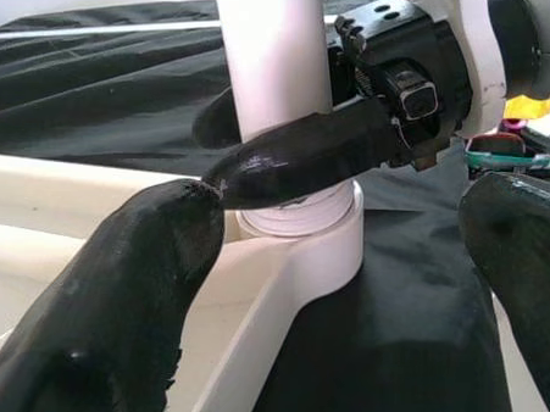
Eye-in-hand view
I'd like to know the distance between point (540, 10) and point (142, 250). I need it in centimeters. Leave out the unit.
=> 17
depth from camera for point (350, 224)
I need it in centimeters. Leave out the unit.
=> 22
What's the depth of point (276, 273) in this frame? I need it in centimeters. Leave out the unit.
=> 19
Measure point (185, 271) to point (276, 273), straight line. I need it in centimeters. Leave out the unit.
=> 11
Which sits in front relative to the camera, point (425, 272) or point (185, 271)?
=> point (185, 271)
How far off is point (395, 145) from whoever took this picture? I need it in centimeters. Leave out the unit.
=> 17
